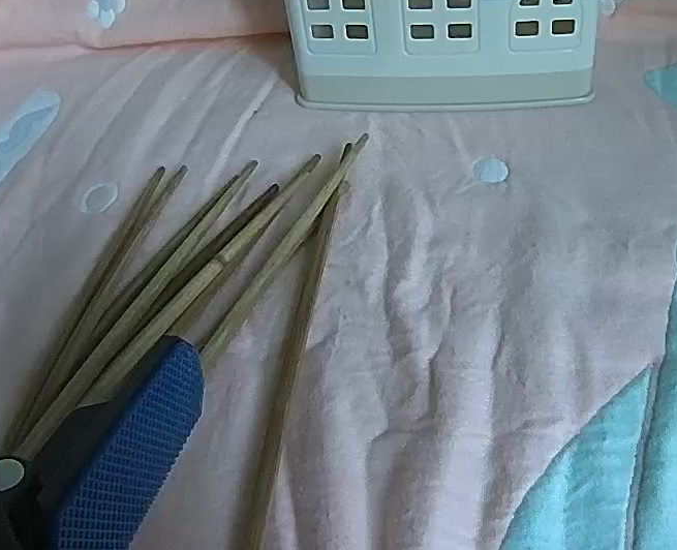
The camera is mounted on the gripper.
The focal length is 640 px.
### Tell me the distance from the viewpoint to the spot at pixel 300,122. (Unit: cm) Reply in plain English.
The distance from the camera to the spot at pixel 300,122 is 39.4cm.

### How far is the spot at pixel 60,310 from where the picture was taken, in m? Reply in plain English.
In this image, the depth of the spot at pixel 60,310 is roughly 0.304m.

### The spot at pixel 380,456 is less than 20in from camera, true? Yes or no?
yes

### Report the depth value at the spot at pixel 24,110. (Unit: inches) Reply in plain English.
In this image, the depth of the spot at pixel 24,110 is roughly 18.7in.

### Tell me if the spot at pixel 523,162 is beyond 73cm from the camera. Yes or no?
no

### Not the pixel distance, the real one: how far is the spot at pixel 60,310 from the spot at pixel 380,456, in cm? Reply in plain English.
Between the spot at pixel 60,310 and the spot at pixel 380,456, the distance is 17.9cm.

